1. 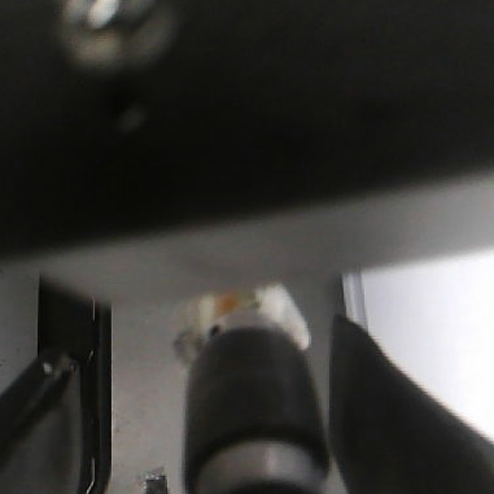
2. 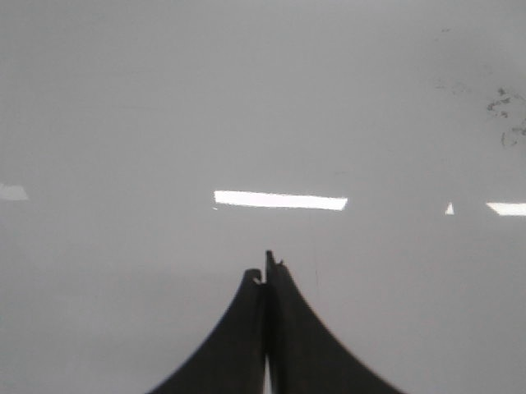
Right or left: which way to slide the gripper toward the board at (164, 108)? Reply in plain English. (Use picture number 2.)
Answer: To reach the board at (164, 108), the hand has to go left.
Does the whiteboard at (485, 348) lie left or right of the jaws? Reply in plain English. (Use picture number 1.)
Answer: The lateral correction needed for the whiteboard at (485, 348) is to the right.
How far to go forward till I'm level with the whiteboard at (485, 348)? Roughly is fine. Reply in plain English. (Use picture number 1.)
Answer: Depth-wise, along the approach, the whiteboard at (485, 348) lies in front of the fingers by 0.24m.
